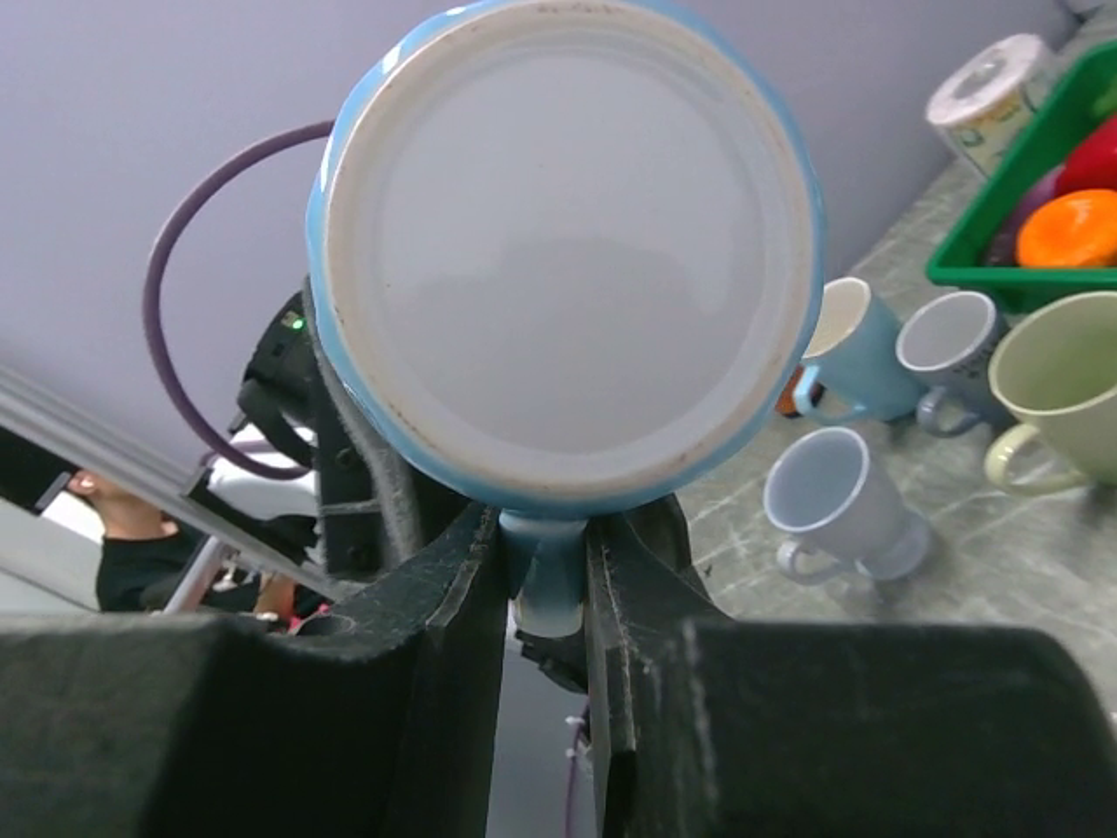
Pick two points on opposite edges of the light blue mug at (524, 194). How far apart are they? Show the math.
Real size ~ 7.6 cm
Endpoints: (406, 35), (722, 460)
Size in the image = sqrt((722 - 406)**2 + (460 - 35)**2) = 530 px
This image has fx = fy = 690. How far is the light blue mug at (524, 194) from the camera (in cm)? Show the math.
Depth = focal length * real size / size in the image = 690 * 7.6 / 530 = 9.9 cm
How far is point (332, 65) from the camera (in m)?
0.65
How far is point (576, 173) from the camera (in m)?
0.10
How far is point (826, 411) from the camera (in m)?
0.67
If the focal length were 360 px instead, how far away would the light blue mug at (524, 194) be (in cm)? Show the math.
Depth = focal length * real size / size in the image = 360 * 7.6 / 530 = 5.2 cm
